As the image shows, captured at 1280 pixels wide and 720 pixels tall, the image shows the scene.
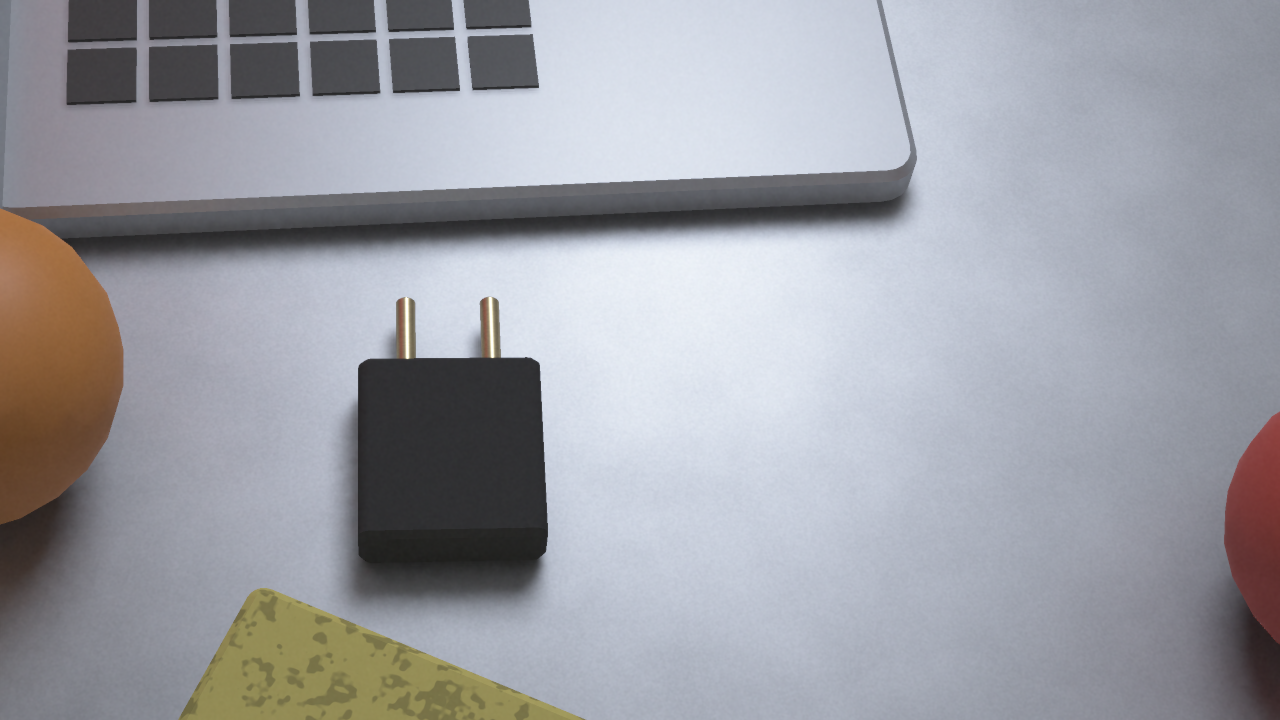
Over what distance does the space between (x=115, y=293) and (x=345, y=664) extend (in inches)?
5.10

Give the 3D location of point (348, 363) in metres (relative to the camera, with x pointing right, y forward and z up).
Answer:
(-0.066, 0.488, -0.001)

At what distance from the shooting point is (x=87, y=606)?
17.75 inches

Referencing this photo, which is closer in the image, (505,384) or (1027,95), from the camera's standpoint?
(505,384)

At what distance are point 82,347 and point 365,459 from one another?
0.215 feet

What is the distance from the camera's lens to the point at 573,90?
52.0 centimetres

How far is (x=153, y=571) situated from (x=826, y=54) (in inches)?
8.14

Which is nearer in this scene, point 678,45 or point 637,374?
point 637,374

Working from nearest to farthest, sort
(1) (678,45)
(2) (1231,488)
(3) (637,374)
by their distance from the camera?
(2) (1231,488)
(3) (637,374)
(1) (678,45)

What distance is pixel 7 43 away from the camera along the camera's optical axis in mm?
511

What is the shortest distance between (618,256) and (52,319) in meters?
0.142

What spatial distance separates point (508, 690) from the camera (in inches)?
16.05

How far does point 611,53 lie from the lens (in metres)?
0.527

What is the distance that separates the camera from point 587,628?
18.04 inches

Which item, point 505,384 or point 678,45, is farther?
point 678,45

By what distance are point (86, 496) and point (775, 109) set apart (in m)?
0.186

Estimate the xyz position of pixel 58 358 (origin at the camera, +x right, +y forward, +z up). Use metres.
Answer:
(-0.114, 0.422, 0.000)

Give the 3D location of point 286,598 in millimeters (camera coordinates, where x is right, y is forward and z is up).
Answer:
(-68, 414, -46)

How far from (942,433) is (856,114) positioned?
0.277ft

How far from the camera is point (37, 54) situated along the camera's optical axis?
51.1cm

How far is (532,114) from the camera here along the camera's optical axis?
51.5 cm

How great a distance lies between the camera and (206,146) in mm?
502

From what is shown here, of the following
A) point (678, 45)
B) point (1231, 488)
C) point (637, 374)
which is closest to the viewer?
point (1231, 488)
